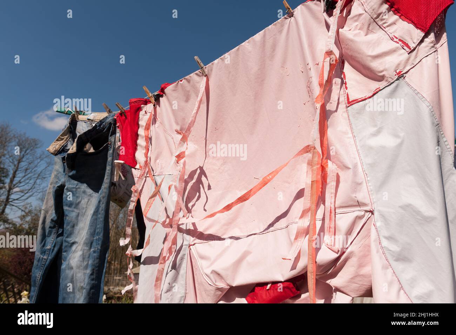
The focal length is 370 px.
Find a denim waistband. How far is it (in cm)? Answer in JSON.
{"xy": [78, 132], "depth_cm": 185.0}
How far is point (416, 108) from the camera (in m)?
1.006
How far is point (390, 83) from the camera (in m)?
1.053
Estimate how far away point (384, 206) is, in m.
1.002
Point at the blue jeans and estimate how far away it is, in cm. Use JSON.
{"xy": [76, 214], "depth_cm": 169.1}
